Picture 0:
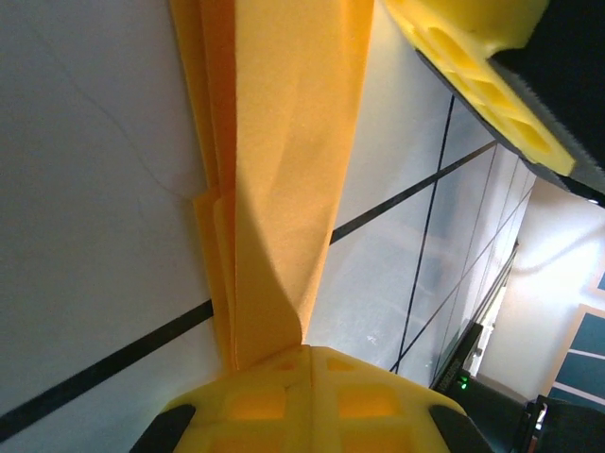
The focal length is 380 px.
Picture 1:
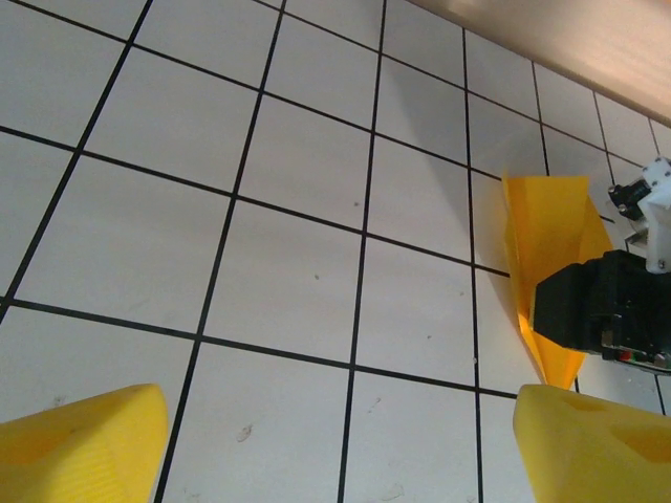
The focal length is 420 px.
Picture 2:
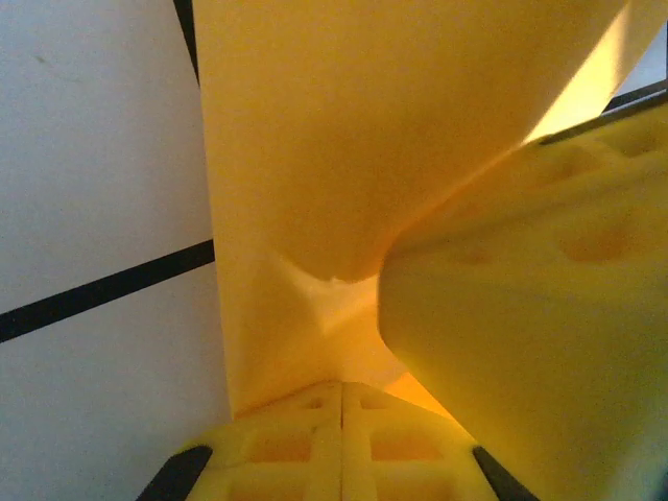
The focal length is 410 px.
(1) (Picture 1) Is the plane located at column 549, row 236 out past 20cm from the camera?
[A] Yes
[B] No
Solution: [A] Yes
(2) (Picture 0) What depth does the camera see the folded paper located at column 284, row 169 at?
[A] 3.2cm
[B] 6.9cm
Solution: [B] 6.9cm
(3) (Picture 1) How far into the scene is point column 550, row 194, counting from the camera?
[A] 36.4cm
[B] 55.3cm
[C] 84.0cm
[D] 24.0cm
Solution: [A] 36.4cm
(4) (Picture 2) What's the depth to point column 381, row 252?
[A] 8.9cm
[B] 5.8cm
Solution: [A] 8.9cm
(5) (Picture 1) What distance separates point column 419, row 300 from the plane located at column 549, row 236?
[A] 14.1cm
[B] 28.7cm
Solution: [A] 14.1cm
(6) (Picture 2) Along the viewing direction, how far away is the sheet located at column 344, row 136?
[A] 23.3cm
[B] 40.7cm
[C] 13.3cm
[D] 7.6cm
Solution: [D] 7.6cm
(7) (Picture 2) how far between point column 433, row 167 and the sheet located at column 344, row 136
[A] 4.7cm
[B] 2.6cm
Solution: [B] 2.6cm
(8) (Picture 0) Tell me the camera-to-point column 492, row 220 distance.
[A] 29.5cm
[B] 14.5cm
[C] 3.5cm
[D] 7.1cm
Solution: [A] 29.5cm
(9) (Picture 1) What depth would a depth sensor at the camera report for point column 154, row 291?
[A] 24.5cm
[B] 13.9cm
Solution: [A] 24.5cm
